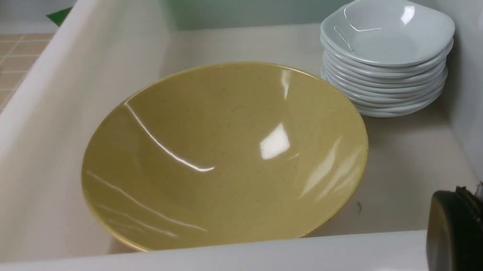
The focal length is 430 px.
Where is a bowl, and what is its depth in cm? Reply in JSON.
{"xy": [226, 155], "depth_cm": 41.3}
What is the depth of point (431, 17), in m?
0.476
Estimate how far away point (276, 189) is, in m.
0.391
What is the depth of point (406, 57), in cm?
45.3
